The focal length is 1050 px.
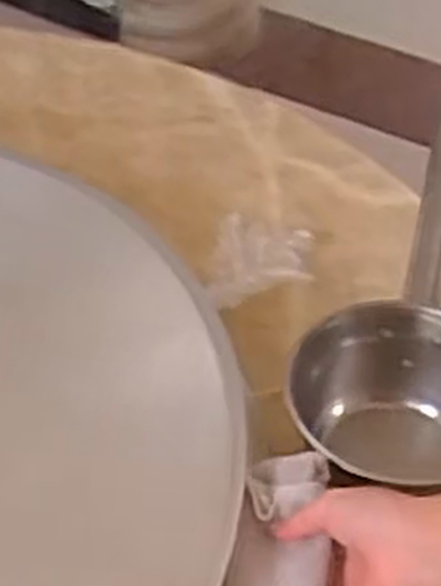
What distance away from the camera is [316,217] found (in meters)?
0.949

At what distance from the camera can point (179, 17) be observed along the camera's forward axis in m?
2.397

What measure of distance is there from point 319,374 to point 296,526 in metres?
0.221

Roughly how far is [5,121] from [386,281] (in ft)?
1.298

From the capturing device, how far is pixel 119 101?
3.474 ft

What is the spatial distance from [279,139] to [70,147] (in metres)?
0.200

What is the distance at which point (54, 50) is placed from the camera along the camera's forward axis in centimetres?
111.4

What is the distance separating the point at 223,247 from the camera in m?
0.874

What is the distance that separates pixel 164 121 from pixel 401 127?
1288mm

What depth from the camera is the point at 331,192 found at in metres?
0.974

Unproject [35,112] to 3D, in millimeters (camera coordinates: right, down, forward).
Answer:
(-179, -173, 1030)

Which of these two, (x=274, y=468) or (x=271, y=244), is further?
(x=271, y=244)

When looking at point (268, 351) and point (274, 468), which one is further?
point (268, 351)

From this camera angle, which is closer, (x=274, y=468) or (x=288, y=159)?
(x=274, y=468)

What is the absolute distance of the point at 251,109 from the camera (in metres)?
1.038

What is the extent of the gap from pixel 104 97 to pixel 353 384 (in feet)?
1.409

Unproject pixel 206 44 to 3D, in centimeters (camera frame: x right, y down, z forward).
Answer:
(-3.3, -53.4, 234.1)

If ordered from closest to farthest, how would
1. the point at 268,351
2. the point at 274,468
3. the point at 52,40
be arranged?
the point at 274,468
the point at 268,351
the point at 52,40

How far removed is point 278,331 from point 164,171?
9.10 inches

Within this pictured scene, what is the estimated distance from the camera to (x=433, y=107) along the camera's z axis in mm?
2232

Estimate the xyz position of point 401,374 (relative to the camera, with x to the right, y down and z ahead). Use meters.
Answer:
(0.136, 0.062, 0.797)

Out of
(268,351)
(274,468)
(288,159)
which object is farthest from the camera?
(288,159)

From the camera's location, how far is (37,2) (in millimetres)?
2447
